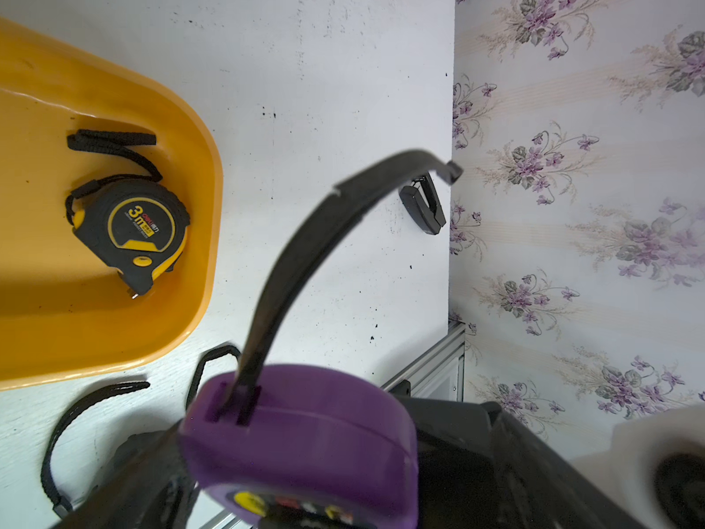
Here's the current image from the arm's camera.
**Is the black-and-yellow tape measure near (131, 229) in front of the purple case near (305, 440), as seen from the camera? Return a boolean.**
False

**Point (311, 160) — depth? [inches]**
It's roughly 13.0 in from the lens.

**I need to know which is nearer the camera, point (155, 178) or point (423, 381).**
point (155, 178)

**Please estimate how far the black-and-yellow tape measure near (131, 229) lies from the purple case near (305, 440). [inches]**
Looks like 7.6 in.

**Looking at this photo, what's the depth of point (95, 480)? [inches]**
Close to 9.3 in.

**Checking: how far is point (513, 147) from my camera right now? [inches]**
Depth: 21.0 in.

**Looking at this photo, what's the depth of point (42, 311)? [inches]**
Its depth is about 7.8 in.

